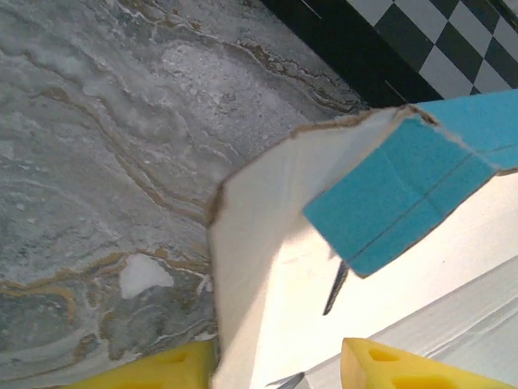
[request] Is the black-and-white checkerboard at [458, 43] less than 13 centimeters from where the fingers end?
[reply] no
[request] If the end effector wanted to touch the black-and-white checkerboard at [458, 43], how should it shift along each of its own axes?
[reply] right 13.2 centimeters / up 7.6 centimeters / forward 22.4 centimeters
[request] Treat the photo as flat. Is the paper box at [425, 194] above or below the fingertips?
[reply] above
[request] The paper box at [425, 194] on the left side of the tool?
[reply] no
